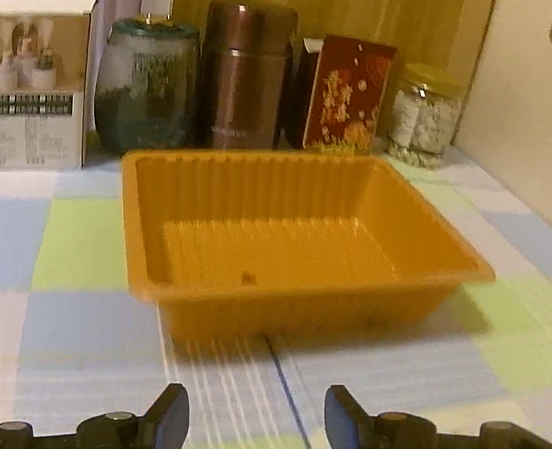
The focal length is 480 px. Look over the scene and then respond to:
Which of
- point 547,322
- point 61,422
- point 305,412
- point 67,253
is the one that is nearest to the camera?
point 61,422

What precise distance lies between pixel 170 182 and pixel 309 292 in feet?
0.666

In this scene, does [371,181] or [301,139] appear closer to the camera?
[371,181]

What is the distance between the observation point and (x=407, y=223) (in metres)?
0.452

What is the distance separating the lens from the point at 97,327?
32.4 cm

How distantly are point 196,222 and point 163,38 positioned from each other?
215 millimetres

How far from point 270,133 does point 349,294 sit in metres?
0.338

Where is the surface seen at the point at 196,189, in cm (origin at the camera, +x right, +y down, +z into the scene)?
(-7.5, -3.4, 45.7)

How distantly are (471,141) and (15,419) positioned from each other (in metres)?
0.787

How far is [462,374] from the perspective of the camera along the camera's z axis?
1.135 feet

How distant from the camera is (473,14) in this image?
27.77 inches

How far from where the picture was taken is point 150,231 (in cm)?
42.4

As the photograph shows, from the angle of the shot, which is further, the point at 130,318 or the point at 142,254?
the point at 130,318

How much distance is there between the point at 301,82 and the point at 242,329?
39.9 centimetres

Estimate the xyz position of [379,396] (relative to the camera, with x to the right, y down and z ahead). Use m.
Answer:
(0.073, 0.118, 0.317)

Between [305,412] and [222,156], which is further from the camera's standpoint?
[222,156]

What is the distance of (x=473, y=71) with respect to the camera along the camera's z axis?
0.764 meters

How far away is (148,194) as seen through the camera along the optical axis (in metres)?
0.441

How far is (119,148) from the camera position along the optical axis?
55.4cm

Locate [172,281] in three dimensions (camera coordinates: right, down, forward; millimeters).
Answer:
(-84, 46, 389)

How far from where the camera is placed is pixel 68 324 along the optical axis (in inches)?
12.60

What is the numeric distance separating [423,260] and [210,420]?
24.3 centimetres

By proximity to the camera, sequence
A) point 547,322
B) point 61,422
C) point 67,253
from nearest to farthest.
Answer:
point 61,422
point 67,253
point 547,322
